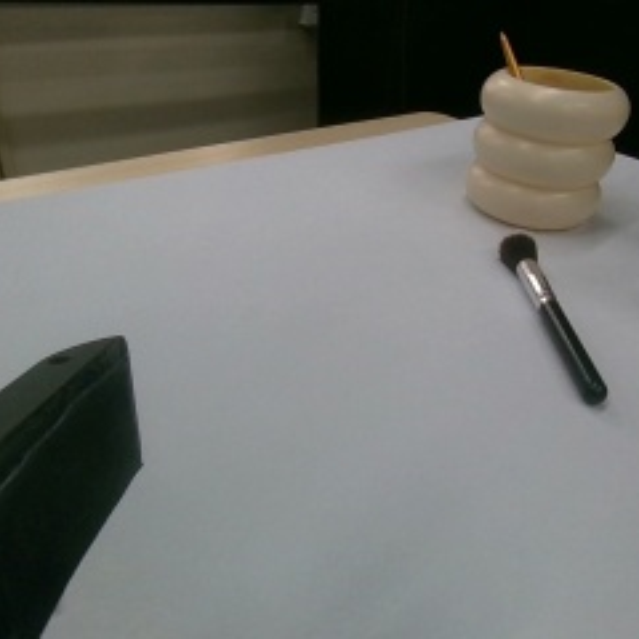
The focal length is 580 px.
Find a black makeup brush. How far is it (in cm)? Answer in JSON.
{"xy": [520, 246], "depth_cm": 36.8}
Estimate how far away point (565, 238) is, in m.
0.420
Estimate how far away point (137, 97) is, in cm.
150.1
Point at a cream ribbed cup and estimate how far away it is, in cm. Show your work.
Location: (557, 113)
Edge pixels: (474, 136), (611, 160)
Size in pixels = √((611 − 474)² + (160 − 136)²) = 139 px
Physical size ≈ 9.6 cm
Depth = focal length × physical size / size in pixels = 580 × 9.6 / 139 = 40.1 cm
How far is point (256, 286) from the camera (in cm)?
32.8
